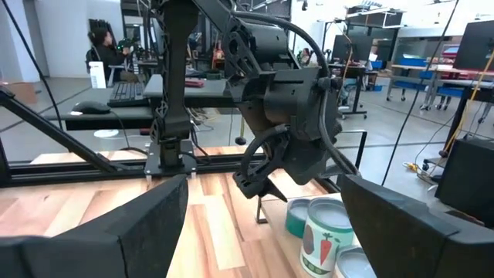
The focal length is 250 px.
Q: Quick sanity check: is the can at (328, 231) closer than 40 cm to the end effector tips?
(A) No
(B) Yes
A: (B) Yes
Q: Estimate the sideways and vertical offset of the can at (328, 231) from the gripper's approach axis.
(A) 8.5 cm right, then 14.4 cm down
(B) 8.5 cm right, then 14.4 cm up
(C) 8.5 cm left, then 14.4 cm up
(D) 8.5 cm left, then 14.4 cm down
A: (A) 8.5 cm right, then 14.4 cm down
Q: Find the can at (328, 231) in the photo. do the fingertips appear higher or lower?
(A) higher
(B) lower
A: (A) higher
